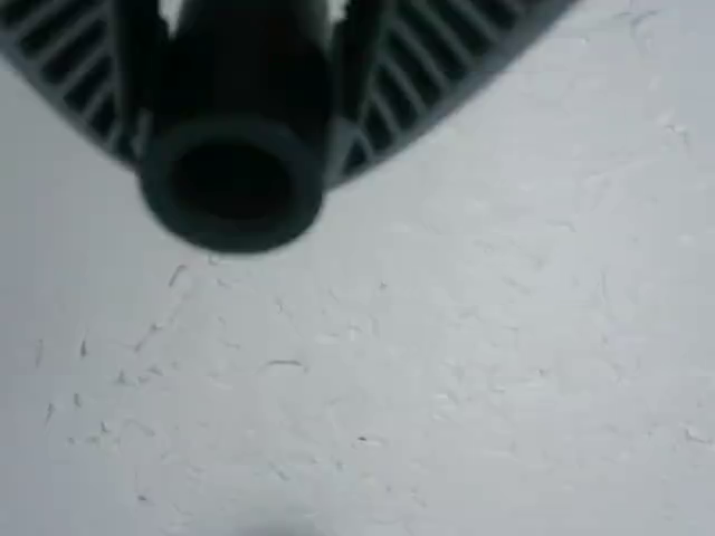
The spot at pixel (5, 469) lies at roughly 25.2 cm from the camera.
